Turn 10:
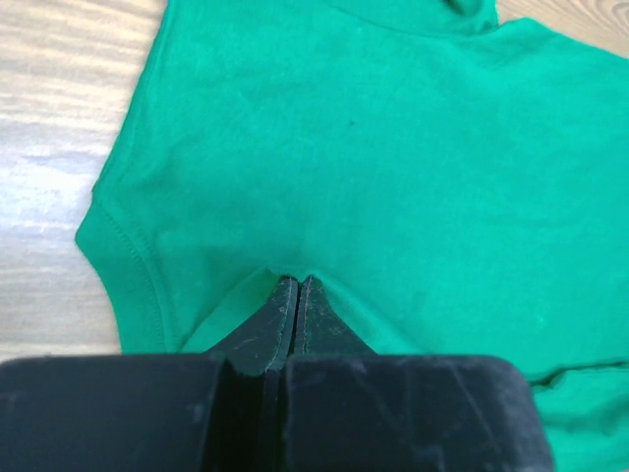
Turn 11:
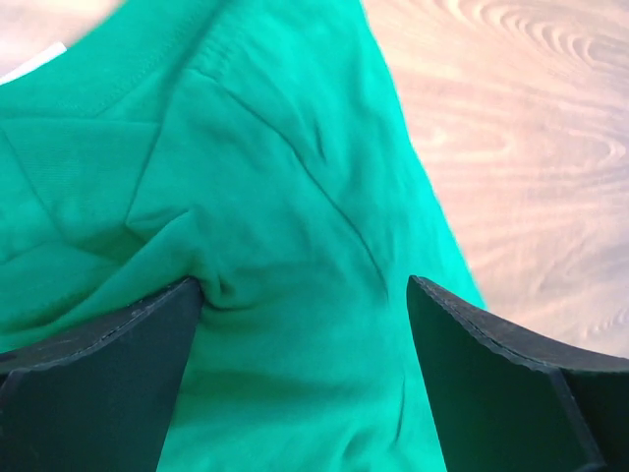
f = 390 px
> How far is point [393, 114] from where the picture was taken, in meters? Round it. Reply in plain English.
Close to 0.19 metres.
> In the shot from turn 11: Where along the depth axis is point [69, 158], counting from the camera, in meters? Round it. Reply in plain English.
That's 0.13 metres.
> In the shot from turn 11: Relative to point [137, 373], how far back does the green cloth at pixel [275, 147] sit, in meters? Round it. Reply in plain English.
0.06 metres farther.
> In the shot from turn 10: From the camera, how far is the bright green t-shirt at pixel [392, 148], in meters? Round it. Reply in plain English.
It's roughly 0.24 metres from the lens.
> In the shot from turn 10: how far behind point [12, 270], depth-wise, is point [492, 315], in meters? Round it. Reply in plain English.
It's 0.10 metres farther away.
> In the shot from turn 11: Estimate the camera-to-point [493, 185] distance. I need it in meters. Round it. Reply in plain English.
Close to 0.25 metres.
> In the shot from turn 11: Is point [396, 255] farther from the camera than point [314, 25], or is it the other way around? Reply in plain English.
I'd go with point [396, 255].
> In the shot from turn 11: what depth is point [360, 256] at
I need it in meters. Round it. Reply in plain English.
That's 0.19 metres.
